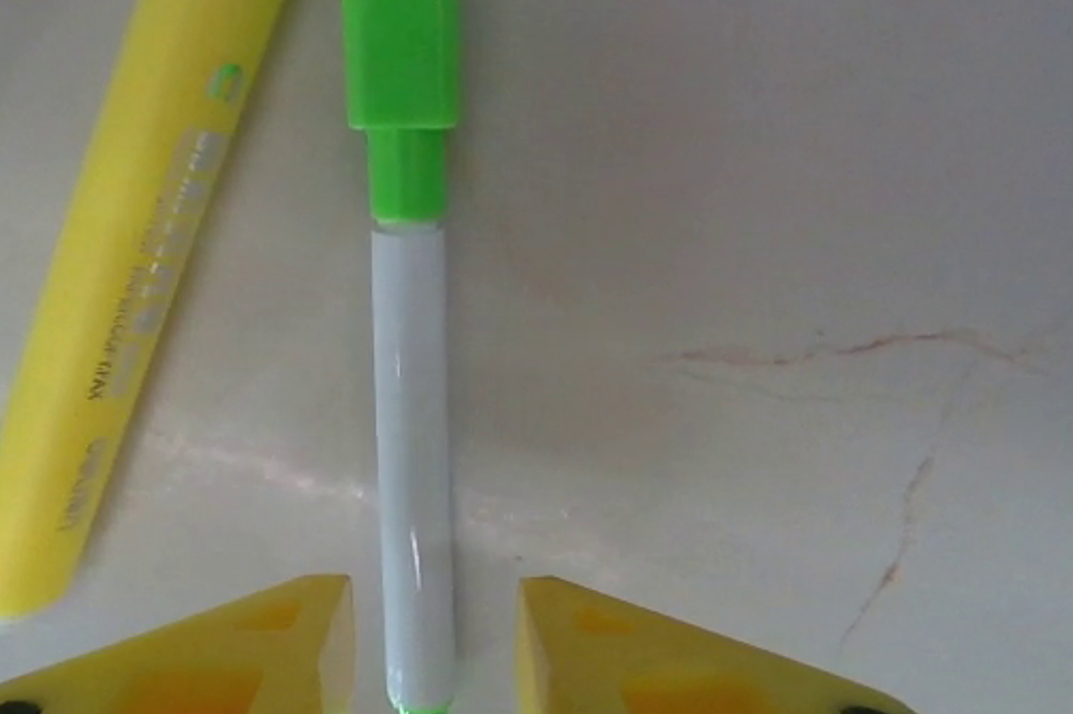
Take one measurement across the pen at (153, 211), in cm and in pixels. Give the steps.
Actual size: about 1.5 cm
Endpoints: (78, 183), (198, 228)
Size in pixels = sqrt((198 - 78)^2 + (228 - 183)^2) = 128 px
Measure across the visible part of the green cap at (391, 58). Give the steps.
Actual size: about 1.2 cm
Endpoints: (348, 59), (457, 57)
Size in pixels = sqrt((457 - 348)^2 + (59 - 57)^2) = 109 px
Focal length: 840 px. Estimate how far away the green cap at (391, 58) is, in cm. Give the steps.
Depth = focal length * actual size / size in pixels = 840 * 1.2 / 109 = 9.2 cm
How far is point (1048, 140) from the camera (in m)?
0.098
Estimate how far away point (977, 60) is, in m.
0.096
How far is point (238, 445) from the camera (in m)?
0.117
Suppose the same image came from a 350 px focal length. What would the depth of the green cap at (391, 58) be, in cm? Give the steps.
Depth = focal length * actual size / size in pixels = 350 * 1.2 / 109 = 3.9 cm
